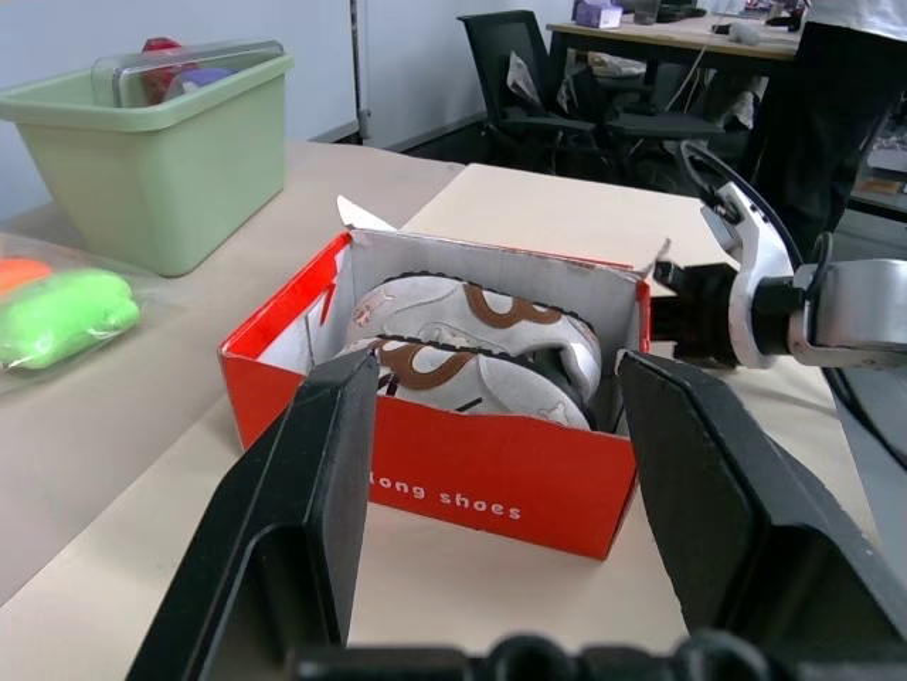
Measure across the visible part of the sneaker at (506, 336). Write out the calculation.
Physical span ≈ 14.3 cm
Opposite edges: (361, 299), (601, 361)
Span in pixels = √((601 − 361)² + (361 − 299)²) = 248 px
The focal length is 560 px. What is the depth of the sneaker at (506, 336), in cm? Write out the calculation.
Depth = focal length × physical span ÷ span in pixels = 560 × 14.3 ÷ 248 = 32.3 cm
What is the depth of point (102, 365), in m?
0.374
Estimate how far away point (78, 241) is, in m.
0.497
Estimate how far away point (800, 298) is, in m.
0.305
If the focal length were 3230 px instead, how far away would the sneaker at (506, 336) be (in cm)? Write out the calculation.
Depth = focal length × physical span ÷ span in pixels = 3230 × 14.3 ÷ 248 = 186.2 cm
